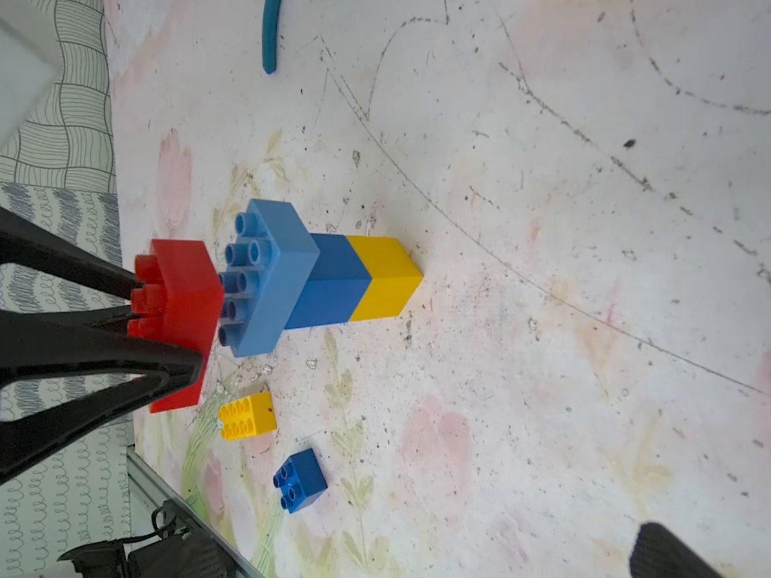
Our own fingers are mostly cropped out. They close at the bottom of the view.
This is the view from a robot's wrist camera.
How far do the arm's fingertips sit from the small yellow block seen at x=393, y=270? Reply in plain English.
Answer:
About 6.0 in.
